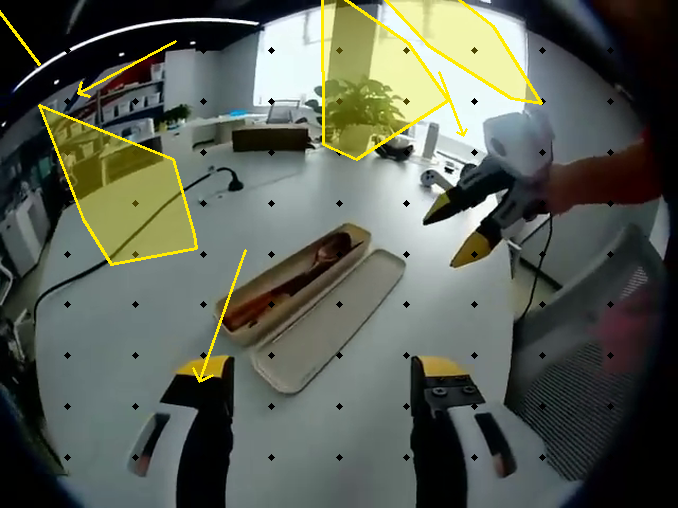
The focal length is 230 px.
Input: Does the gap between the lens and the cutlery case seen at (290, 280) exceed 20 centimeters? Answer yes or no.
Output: Yes
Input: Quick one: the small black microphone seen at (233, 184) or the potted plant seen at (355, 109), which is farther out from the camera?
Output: The potted plant
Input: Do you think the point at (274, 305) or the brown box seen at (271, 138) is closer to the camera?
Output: The point at (274, 305)
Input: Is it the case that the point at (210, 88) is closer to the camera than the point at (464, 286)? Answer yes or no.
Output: No
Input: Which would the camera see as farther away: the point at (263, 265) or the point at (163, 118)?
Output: The point at (163, 118)
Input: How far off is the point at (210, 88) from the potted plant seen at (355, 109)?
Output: 485.9 centimeters
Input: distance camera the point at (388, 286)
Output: 28.2 centimeters
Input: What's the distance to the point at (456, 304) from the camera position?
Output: 26.7 centimeters
